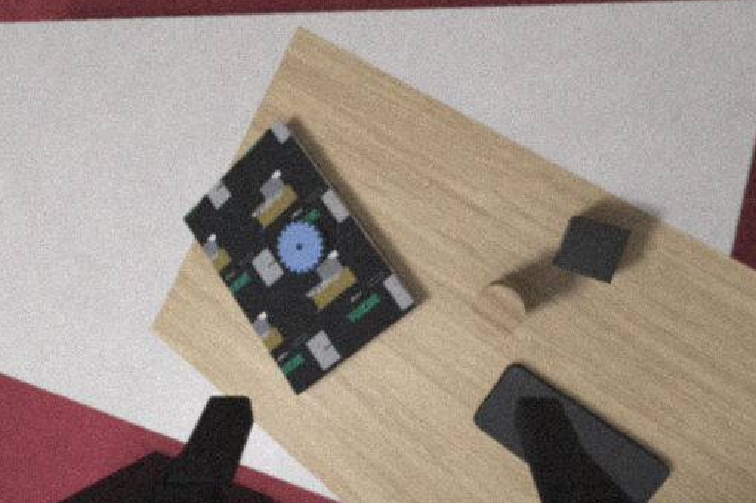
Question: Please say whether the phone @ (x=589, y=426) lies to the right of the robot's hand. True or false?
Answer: True

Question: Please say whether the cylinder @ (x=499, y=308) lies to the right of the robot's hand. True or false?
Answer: True

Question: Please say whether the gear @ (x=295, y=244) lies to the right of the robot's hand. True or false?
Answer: False

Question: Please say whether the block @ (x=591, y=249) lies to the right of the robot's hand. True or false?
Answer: True

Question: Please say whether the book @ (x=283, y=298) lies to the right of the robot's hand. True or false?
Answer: False

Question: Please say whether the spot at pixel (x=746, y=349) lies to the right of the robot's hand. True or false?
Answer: True

